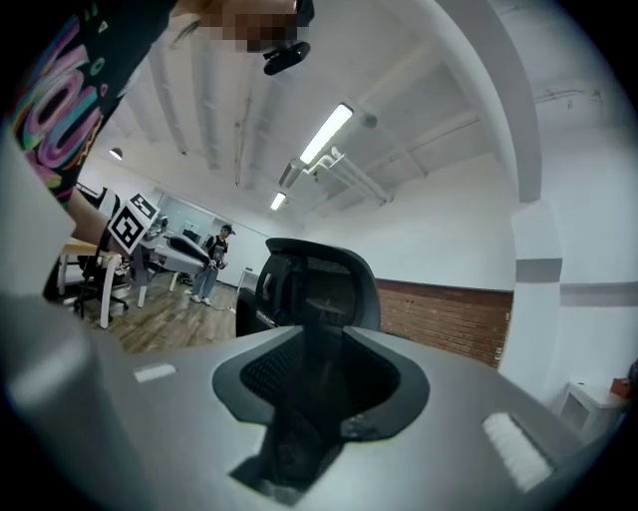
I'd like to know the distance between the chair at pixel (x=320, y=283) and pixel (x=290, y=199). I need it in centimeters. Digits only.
372
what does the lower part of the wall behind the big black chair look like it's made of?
reddish-brown brick
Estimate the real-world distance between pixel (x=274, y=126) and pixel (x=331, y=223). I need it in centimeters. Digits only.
239
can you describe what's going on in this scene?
it's a fisheye view of a bright indoor workspace with white walls and a black mesh-back office chair near the middle. someone with a colorful patterned sleeve is close to the camera on the left, and another person in a cap stands further back near some desks. part of a grey gripper fills the bottom of the view.
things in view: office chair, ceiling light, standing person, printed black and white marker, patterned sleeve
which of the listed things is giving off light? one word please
light
